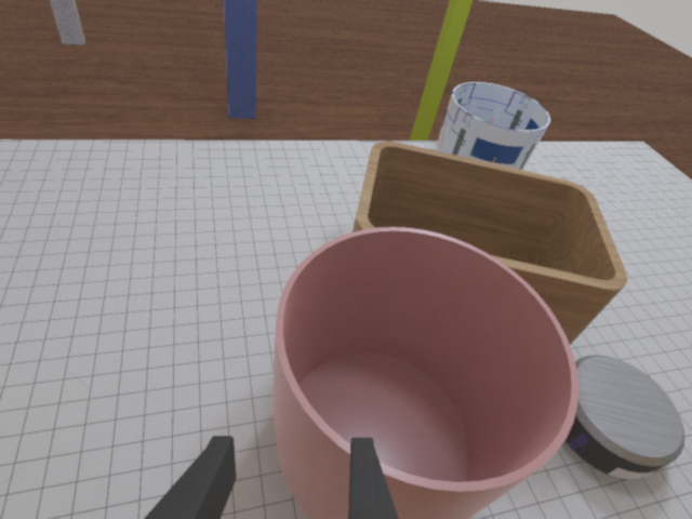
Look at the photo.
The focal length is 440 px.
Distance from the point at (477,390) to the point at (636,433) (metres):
0.113
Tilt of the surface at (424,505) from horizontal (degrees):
89
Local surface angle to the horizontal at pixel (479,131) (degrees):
89
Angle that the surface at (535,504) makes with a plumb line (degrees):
90
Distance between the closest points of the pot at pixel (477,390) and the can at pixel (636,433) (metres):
0.068
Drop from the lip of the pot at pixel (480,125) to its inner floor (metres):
0.086
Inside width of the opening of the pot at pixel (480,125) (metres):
0.114
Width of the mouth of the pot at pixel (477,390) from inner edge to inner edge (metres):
0.142
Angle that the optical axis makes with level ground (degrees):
45
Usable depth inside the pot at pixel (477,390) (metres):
0.126
